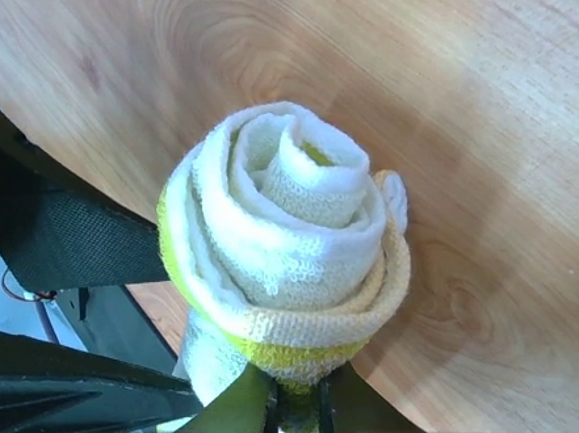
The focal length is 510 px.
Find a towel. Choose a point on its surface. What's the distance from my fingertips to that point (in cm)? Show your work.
Where the fingertips would meet: at (304, 348), depth ~ 14.9 cm
Towel: at (282, 244), depth ~ 9.1 cm
Forward = object depth - fingertip depth = 9.1 - 14.9 = -5.8 cm
Right of the fingertips ~ -0.3 cm
Down from the fingertips ~ -2.6 cm
Distance = sqrt(forward**2 + right**2 + down**2) = sqrt((-5.8)**2 + (-0.3)**2 + (-2.6)**2) = 6.4 cm
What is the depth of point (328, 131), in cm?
10.2
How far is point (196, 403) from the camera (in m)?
0.165
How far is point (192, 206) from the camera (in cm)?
10.1
